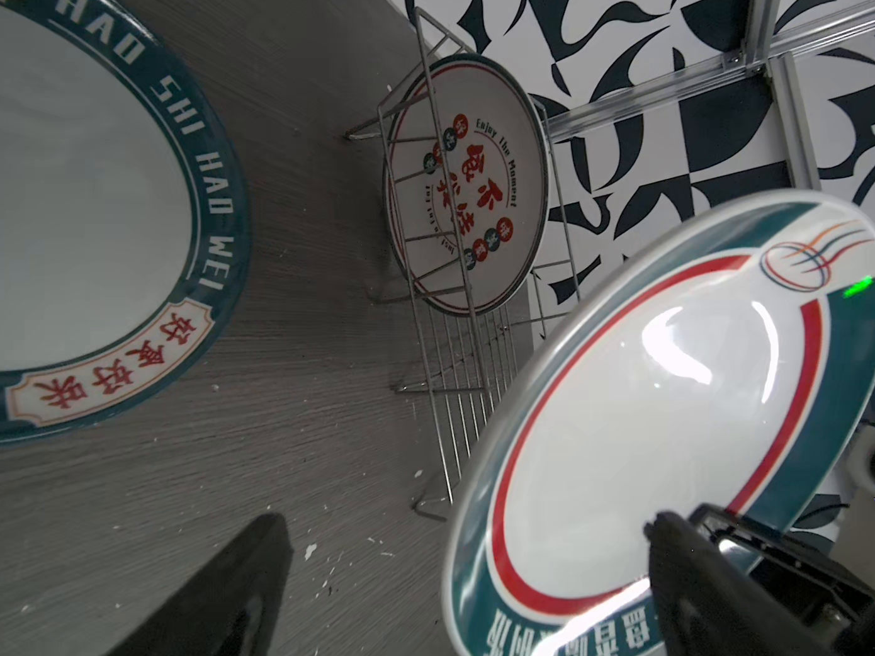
If one sentence says the lettered plate at (693, 391) is not left of centre and another says the lettered plate at (693, 391) is not right of centre, which sentence is correct, the second or the first?
The first
To slide the lettered plate at (693, 391) away from the centre of the photo, which side of it should you push on, left or right?
Left
